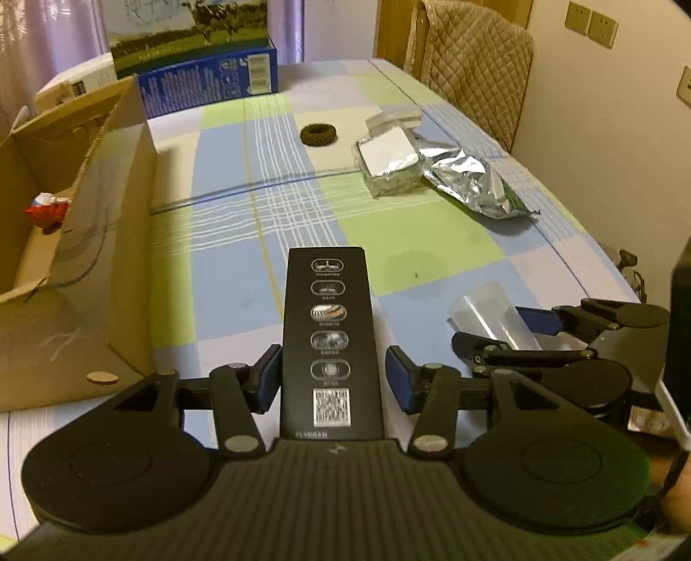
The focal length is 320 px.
Where in the image can you see the crumpled foil bag? If something is missing from the image, reply null.
(480,181)
Which of the two, the point at (521,90) or the point at (372,212), is further from the camera? Answer in a sentence.
The point at (521,90) is the more distant one.
Which of these two is further from the camera: the open cardboard box, the point at (152,363)? Answer in a sentence. If something is missing from the image, reply null.
The point at (152,363) sits farther back.
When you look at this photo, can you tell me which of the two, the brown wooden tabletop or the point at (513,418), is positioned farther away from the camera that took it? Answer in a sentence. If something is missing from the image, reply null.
null
Where in the image do you see a black box, and how far from the camera (in millimeters)? If something is missing from the image, reply null.
(330,340), 142 millimetres
distance from camera to the point at (481,67)? Answer in a sentence.
I'd estimate 686 millimetres.
